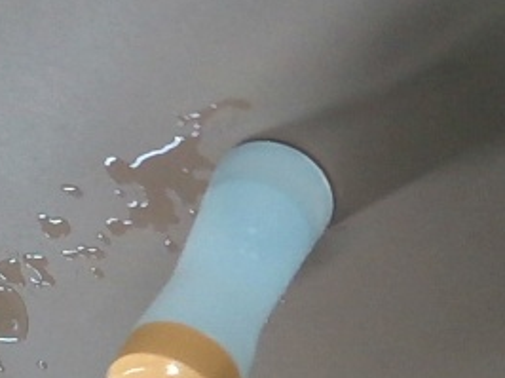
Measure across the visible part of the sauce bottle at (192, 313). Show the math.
Actual size: about 4.8 cm
Edges: (159, 295), (255, 348)
Size in pixels = sqrt((255 - 159)^2 + (348 - 295)^2) = 110 px
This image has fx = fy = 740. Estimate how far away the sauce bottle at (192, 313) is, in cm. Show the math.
Depth = focal length * actual size / size in pixels = 740 * 4.8 / 110 = 32.3 cm
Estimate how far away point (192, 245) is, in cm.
35.3
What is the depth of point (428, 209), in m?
0.398
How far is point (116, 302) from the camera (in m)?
0.518
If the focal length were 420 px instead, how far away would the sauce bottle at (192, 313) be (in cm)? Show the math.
Depth = focal length * actual size / size in pixels = 420 * 4.8 / 110 = 18.3 cm
